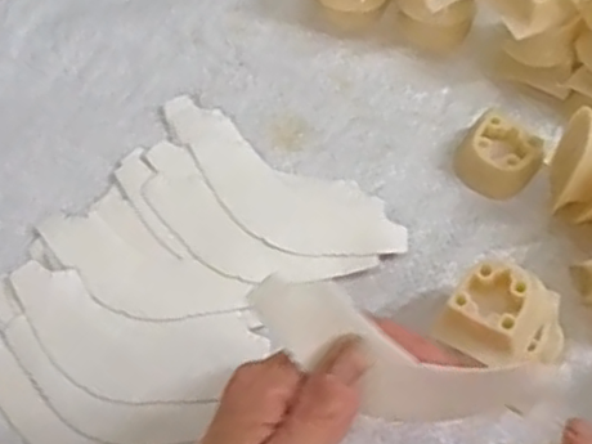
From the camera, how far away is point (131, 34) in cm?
45.4

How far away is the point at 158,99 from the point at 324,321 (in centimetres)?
20.8

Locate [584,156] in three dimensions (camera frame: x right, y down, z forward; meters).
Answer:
(0.130, -0.030, 0.372)

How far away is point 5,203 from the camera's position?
0.41 metres

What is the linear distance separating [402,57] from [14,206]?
0.22m

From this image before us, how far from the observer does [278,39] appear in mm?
449

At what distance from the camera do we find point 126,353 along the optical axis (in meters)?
0.37

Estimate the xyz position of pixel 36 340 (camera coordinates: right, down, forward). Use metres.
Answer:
(-0.118, 0.054, 0.375)

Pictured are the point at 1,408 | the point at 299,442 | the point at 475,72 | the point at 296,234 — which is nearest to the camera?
the point at 299,442

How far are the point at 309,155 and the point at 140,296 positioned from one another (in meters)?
0.11

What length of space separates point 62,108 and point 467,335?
24.0cm

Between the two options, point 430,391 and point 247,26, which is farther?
point 247,26

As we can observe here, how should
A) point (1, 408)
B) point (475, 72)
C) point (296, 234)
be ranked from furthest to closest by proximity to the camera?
point (475, 72)
point (296, 234)
point (1, 408)

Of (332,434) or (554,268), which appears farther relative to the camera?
(554,268)

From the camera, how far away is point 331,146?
426 millimetres

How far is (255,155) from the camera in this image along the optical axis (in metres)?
0.42

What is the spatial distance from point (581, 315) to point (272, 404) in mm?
178

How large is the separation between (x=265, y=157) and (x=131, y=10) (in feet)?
0.40

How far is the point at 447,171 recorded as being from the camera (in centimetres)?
41.7

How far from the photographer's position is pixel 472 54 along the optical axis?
0.45 metres

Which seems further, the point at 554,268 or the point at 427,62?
the point at 427,62

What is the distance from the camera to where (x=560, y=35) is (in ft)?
1.37

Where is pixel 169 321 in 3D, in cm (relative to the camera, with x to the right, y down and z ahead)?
(-5.8, 4.6, 37.8)
